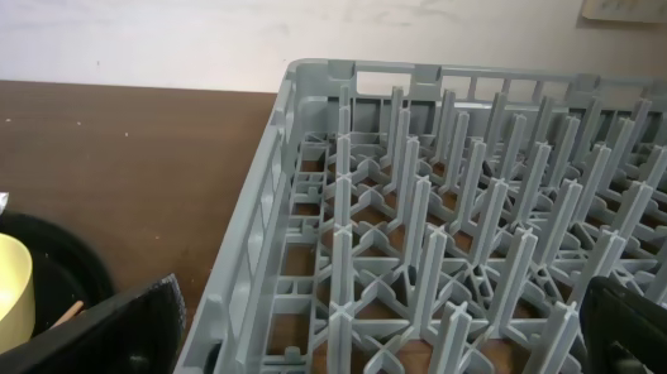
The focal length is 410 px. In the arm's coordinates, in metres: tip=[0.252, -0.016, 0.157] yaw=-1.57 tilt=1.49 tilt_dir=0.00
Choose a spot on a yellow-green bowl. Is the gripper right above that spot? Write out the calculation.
Yellow-green bowl: pixel (4, 284)
Spot straight below the gripper: below the picture
Offset right in the picture: about -0.237 m
Offset up in the picture: about 0.122 m
Picture right, in the arm's axes = (cos(yaw), sin(yaw)) = (cos(-1.57), sin(-1.57)) = (0.001, -1.000)
Picture up, in the arm's axes = (-sin(yaw), cos(yaw)) = (1.000, 0.001)
Move = offset right * picture right + offset up * picture up = -0.237 * (0.001, -1.000) + 0.122 * (1.000, 0.001) = (0.122, 0.237) m
Goal = tip + move = (0.252, -0.016) + (0.122, 0.237) = (0.374, 0.221) m
Length of the move = sqrt(0.122^2 + 0.237^2) = 0.267 m
Lined up (within 0.02 m)? 0.267 >= 0.02, so no
